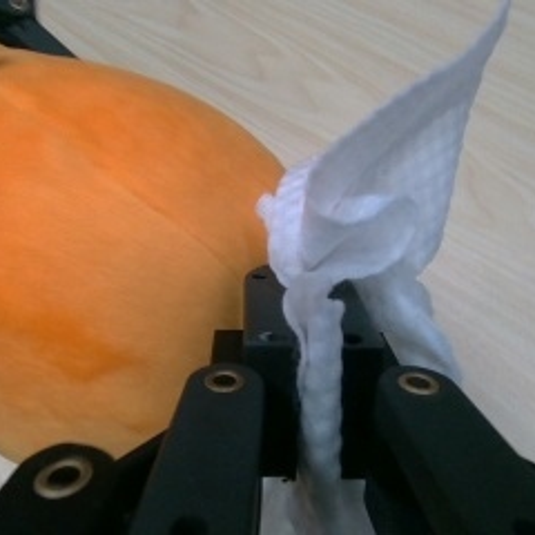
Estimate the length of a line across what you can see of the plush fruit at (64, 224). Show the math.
True size ≈ 9.1 cm
Edges: (8, 455), (103, 67)
Size in the image = √((103 − 8)² + (455 − 67)²) = 399 px
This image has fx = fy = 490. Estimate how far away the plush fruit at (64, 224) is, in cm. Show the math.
Distance from the camera = focal length × true size ÷ size in the image = 490 × 9.1 ÷ 399 = 11.2 cm
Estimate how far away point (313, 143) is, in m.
0.234
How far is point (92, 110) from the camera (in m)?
0.110
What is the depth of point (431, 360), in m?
0.096
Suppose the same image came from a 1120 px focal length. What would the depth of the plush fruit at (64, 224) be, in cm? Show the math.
Distance from the camera = focal length × true size ÷ size in the image = 1120 × 9.1 ÷ 399 = 25.5 cm
